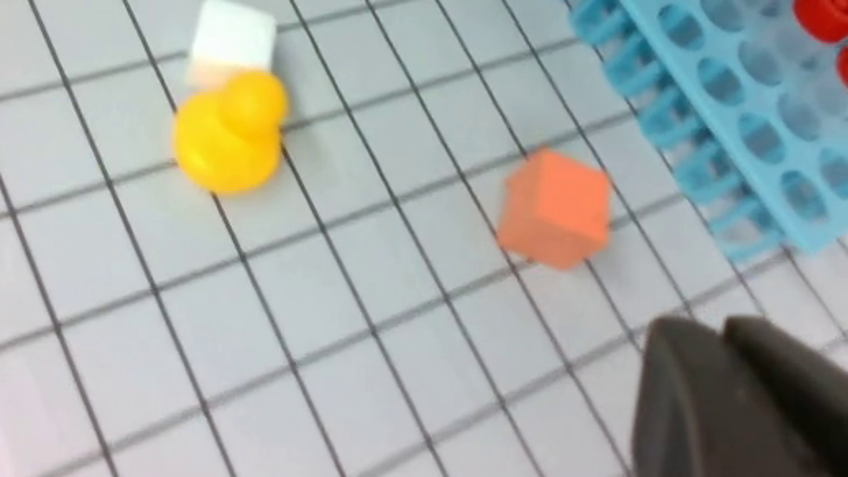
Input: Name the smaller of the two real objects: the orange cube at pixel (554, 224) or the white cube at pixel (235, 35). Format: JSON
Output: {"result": "white cube"}
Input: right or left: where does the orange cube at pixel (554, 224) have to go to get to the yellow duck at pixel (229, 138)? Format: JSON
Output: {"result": "left"}
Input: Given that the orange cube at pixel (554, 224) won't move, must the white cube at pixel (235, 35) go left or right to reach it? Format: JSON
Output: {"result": "right"}
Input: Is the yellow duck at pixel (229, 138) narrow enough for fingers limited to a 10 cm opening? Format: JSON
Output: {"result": true}
